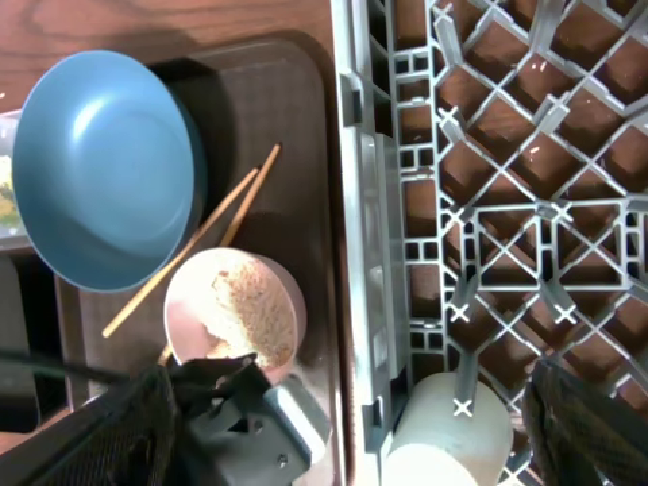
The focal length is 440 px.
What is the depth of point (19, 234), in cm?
43.0
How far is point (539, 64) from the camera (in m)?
0.289
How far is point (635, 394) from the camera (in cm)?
28.6
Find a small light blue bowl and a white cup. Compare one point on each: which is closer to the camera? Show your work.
Small light blue bowl: at (110, 173), depth: about 41.9 cm
White cup: at (448, 450), depth: about 23.8 cm
Compare the depths: 23.8 < 41.9
Answer: white cup
